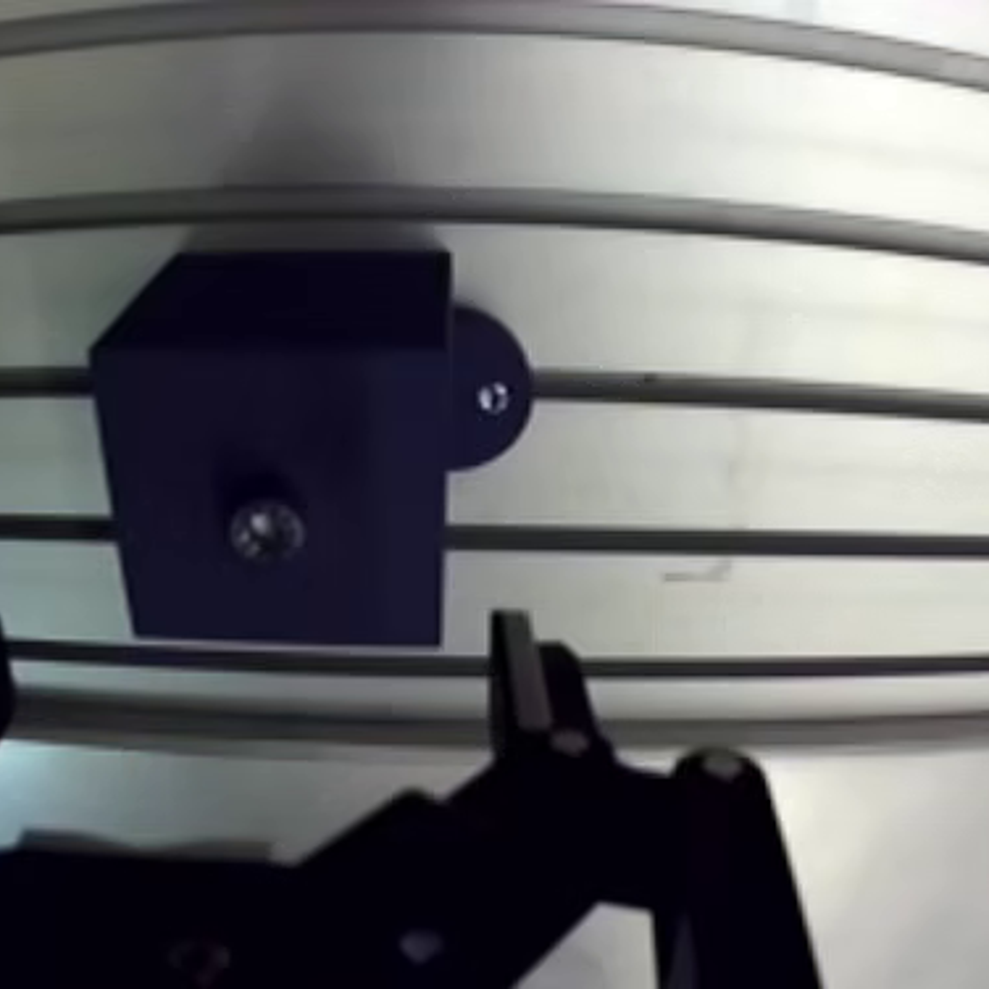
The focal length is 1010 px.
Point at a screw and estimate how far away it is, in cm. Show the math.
Pixel: (264, 530)
Edges: (230, 531), (306, 531)
Size in the image = 306 − 230 = 76 px
Real size ≈ 1.6 cm
Distance = focal length × real size ÷ size in the image = 1010 × 1.6 ÷ 76 = 21.3 cm
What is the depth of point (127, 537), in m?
0.220
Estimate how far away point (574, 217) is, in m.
0.255
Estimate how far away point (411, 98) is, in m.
0.236
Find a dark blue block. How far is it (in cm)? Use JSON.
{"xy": [272, 380], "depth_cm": 20.1}
